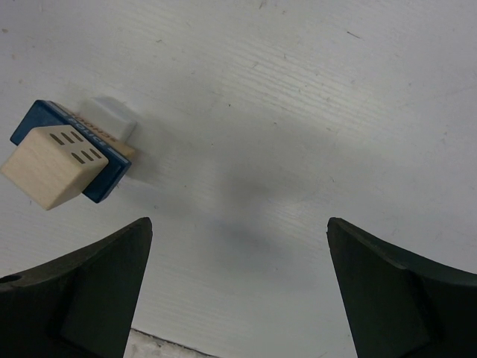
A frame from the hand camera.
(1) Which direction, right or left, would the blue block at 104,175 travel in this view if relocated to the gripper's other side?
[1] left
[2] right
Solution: [2] right
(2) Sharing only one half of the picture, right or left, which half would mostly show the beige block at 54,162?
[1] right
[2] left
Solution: [2] left
